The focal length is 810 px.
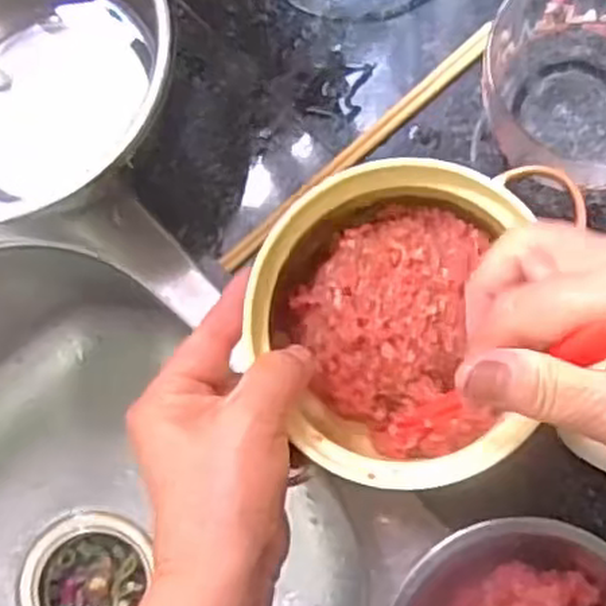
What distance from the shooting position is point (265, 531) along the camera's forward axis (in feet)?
1.07

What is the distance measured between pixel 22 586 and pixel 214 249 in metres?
0.33

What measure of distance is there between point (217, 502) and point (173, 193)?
0.21 metres

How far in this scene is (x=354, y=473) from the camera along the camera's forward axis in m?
0.36

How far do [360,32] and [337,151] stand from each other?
73 millimetres

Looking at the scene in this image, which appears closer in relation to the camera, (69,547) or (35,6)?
(35,6)

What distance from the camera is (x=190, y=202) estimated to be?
0.48 meters

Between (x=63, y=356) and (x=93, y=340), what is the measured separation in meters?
0.02

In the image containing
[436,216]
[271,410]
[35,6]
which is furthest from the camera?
[35,6]

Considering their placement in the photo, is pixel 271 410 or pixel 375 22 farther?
pixel 375 22

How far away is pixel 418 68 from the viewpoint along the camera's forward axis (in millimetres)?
469

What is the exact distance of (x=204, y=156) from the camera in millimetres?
480

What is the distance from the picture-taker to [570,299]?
251 millimetres

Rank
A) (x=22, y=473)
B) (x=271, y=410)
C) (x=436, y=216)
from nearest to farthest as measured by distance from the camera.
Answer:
1. (x=271, y=410)
2. (x=436, y=216)
3. (x=22, y=473)

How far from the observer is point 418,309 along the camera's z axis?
0.38m

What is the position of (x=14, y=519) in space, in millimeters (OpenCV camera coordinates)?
(-212, 162, 639)

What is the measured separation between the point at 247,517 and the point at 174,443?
4.4cm

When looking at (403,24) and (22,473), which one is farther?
(22,473)

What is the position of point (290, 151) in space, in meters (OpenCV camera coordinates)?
(-0.005, -0.087, 0.474)

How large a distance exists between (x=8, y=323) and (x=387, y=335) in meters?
0.32

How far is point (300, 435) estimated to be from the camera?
1.194ft

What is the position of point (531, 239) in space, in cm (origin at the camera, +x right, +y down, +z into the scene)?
(8.3, -2.3, 28.6)

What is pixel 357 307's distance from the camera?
0.38m
